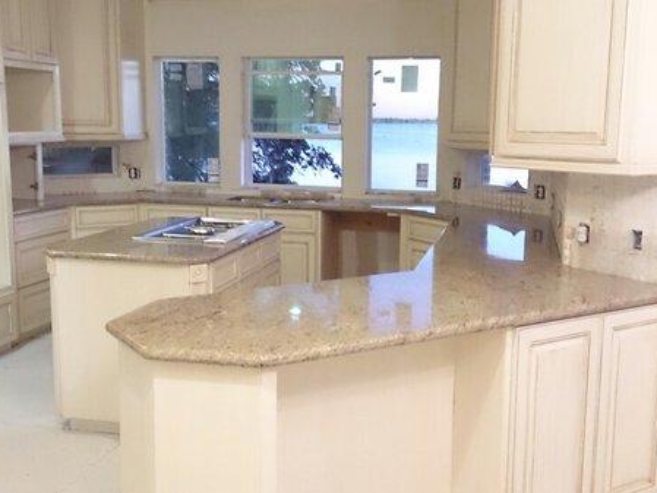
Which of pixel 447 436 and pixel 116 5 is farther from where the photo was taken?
pixel 116 5

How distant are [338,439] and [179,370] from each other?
2.28ft

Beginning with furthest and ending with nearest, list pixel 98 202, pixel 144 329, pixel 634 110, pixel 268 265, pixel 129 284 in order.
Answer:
1. pixel 98 202
2. pixel 268 265
3. pixel 129 284
4. pixel 634 110
5. pixel 144 329

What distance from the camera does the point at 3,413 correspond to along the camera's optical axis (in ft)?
12.8

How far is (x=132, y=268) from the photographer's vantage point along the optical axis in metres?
3.48

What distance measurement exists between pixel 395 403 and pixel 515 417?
401 mm

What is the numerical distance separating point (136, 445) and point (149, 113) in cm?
468

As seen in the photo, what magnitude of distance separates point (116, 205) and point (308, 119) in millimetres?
1713

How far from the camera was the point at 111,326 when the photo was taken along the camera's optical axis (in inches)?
90.2

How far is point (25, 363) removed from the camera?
185 inches

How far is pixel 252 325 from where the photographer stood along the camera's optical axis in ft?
7.52

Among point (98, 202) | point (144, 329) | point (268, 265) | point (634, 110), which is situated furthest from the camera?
point (98, 202)

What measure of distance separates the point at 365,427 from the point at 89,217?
3.78 meters

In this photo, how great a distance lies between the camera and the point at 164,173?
674 cm

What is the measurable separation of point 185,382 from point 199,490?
0.31 meters

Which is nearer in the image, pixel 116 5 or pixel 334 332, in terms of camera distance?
pixel 334 332

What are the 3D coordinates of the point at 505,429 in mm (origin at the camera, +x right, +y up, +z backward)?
(589, -608, -2575)

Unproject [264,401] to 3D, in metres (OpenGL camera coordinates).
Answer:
(-0.17, -0.41, -2.06)

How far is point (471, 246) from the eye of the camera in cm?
394

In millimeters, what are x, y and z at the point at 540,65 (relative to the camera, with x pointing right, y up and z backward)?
(783, 670, -2858)

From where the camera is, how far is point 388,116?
6.24 meters

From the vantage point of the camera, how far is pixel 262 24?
6.28 m

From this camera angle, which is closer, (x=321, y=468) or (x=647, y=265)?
(x=321, y=468)
